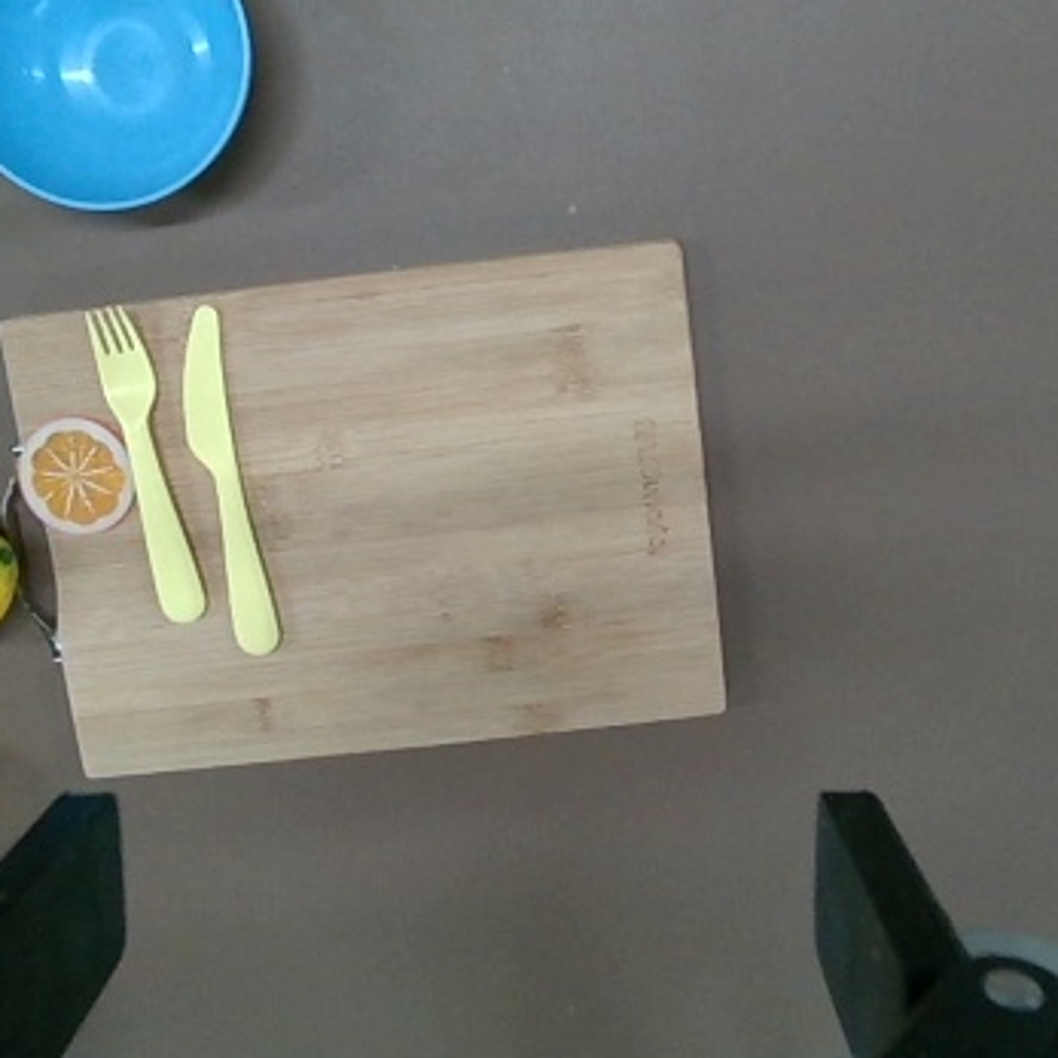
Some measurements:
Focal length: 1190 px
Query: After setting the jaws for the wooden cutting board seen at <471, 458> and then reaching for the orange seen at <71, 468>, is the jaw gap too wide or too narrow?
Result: too wide
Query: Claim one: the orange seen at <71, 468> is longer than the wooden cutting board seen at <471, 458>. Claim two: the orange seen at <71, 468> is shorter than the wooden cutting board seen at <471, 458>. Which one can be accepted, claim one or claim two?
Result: claim two
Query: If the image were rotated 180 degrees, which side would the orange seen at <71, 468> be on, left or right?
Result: right
